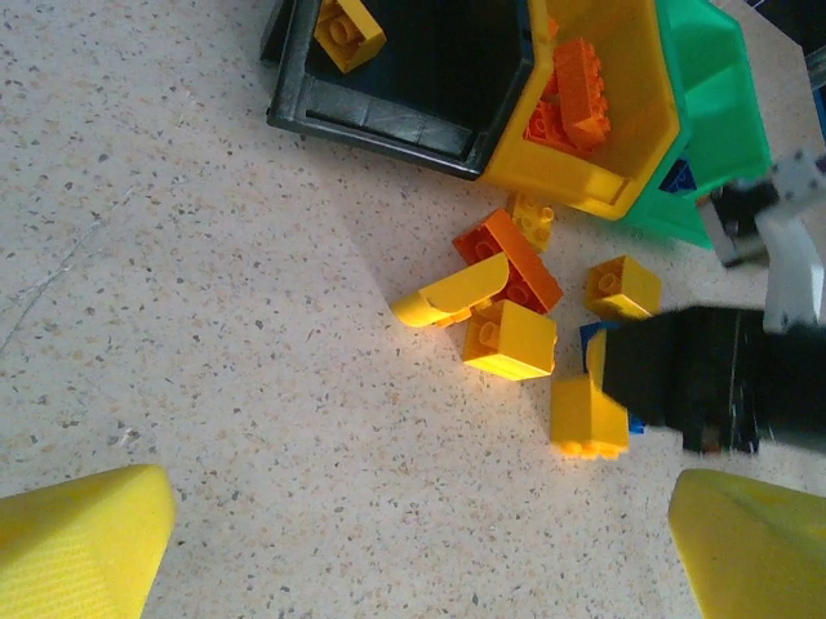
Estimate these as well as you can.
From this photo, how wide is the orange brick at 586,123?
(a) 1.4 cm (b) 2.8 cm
b
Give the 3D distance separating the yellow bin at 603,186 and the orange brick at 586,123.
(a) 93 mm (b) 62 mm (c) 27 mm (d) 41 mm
d
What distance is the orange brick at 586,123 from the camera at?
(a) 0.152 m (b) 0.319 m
b
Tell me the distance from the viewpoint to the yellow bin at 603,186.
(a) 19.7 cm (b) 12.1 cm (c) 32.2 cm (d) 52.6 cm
c
